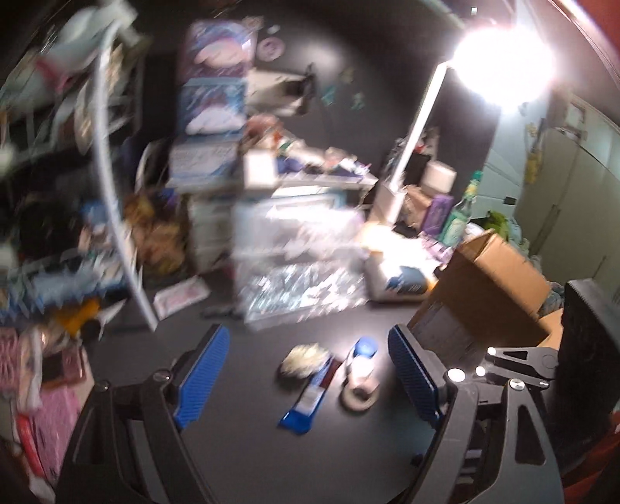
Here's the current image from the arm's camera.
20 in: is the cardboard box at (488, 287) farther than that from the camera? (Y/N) N
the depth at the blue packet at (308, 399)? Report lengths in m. roughly 0.231 m
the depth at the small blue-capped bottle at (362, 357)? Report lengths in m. roughly 0.289 m
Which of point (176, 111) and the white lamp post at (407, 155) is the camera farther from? the white lamp post at (407, 155)
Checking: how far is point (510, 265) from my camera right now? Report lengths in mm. roughly 291 mm
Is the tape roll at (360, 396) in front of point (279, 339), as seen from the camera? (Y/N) Y
